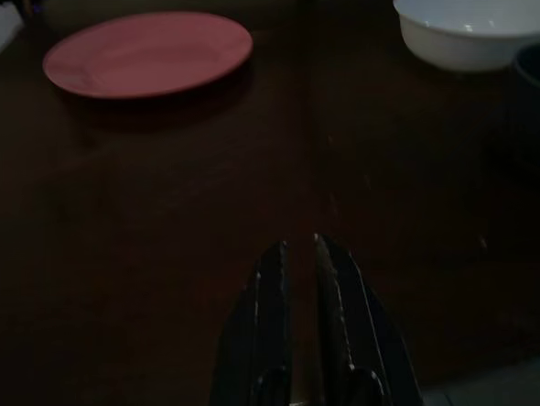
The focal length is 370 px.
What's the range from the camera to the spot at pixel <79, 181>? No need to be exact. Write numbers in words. Twenty-eight centimetres
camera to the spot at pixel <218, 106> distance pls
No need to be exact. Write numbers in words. Thirty-four centimetres
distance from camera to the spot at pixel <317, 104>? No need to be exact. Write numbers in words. Thirty-three centimetres
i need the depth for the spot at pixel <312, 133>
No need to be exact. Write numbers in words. Thirty centimetres
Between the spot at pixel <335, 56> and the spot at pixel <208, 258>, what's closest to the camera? The spot at pixel <208, 258>
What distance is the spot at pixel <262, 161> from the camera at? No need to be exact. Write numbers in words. Twenty-eight centimetres
